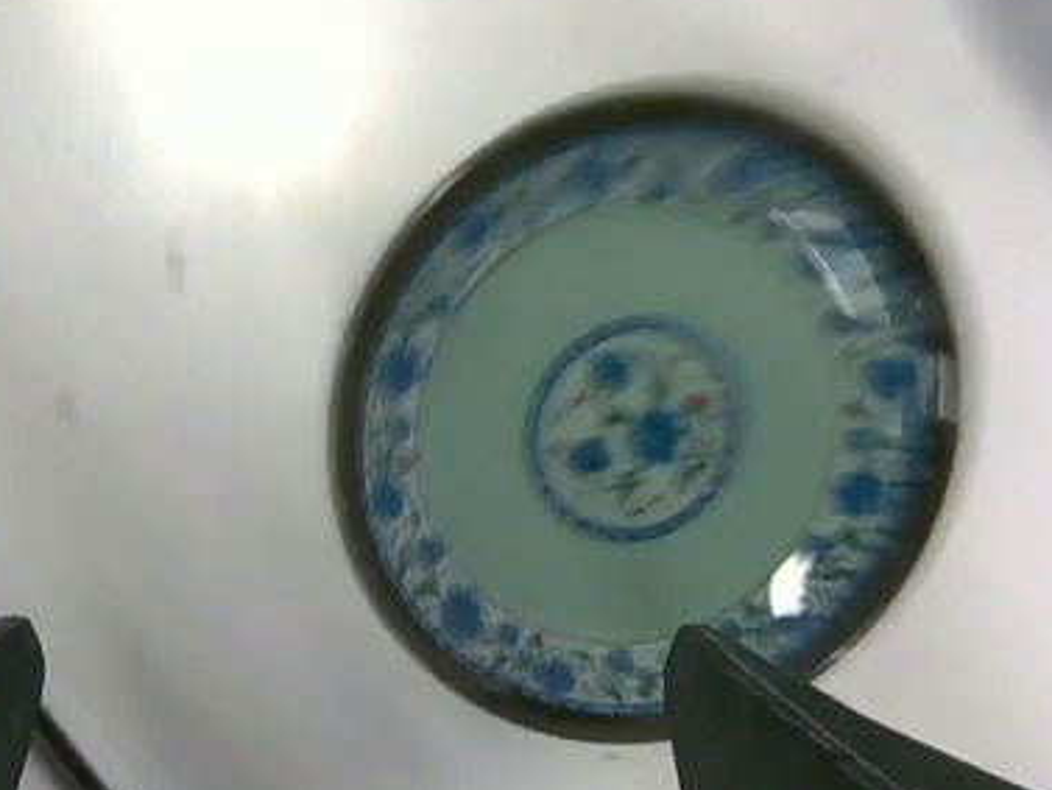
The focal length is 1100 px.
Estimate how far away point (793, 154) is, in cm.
25.4
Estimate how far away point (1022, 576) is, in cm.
28.9
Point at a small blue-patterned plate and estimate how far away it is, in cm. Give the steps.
Position in the image: (648, 392)
Endpoints: (349, 539), (933, 279)
Size in pixels = √((933 − 349)² + (539 − 279)²) = 639 px
True size ≈ 15.5 cm
Depth = focal length × true size ÷ size in pixels = 1100 × 15.5 ÷ 639 = 26.7 cm
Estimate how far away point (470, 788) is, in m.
0.282
